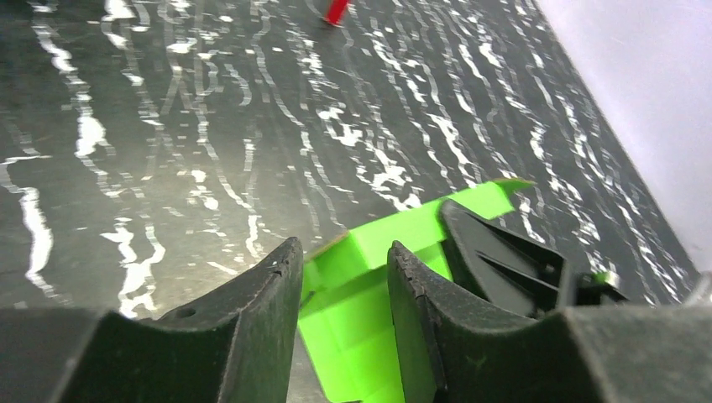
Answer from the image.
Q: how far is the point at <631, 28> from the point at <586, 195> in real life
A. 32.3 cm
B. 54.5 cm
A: A
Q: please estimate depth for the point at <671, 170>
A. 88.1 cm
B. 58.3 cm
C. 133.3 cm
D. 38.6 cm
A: B
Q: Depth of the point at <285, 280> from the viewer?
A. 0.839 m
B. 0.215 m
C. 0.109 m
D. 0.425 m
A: C
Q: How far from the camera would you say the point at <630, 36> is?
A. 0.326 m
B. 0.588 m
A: B
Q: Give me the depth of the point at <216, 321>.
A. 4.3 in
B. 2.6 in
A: B
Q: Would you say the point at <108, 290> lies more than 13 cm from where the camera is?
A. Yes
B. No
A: A
